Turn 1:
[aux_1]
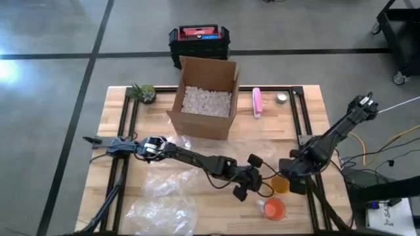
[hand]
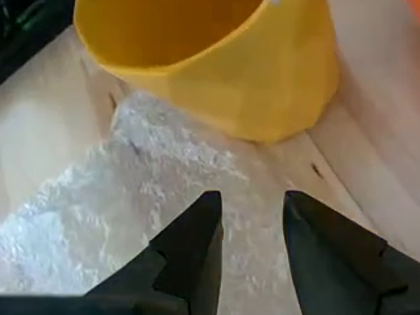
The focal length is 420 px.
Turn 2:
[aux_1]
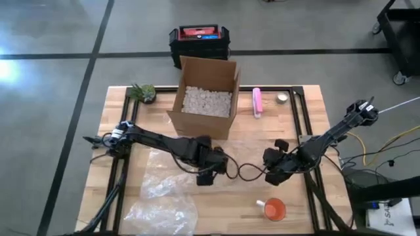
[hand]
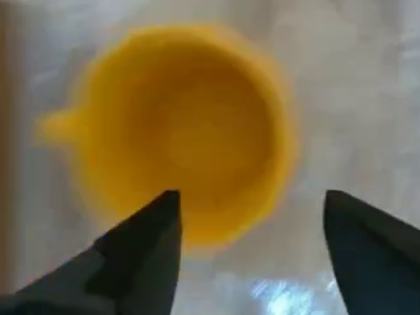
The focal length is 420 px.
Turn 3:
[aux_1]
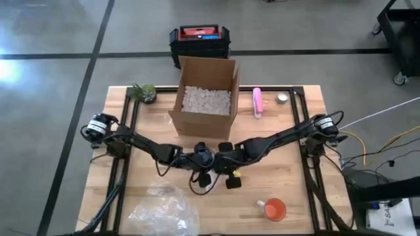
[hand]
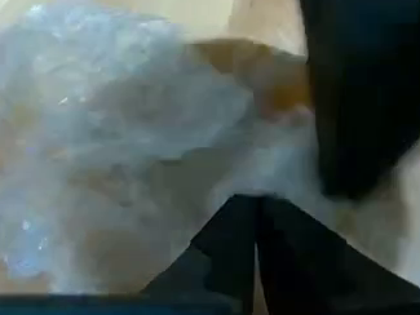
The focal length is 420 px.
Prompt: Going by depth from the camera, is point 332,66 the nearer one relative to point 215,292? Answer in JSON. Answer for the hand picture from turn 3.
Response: {"estimate": false}

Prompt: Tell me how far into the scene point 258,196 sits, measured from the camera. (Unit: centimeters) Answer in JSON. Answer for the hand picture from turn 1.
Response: {"estimate_cm": 22.3}

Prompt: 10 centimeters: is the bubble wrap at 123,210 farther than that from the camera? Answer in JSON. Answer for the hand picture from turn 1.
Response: {"estimate": true}

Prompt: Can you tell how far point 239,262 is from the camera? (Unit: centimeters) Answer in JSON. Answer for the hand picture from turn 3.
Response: {"estimate_cm": 6.9}

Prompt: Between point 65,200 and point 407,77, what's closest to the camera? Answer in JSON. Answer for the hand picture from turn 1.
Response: {"estimate": "point 407,77"}

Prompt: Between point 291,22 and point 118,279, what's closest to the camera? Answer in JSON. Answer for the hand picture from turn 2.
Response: {"estimate": "point 118,279"}

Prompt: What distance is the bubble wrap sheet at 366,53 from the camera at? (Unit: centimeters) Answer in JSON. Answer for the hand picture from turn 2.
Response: {"estimate_cm": 25.9}

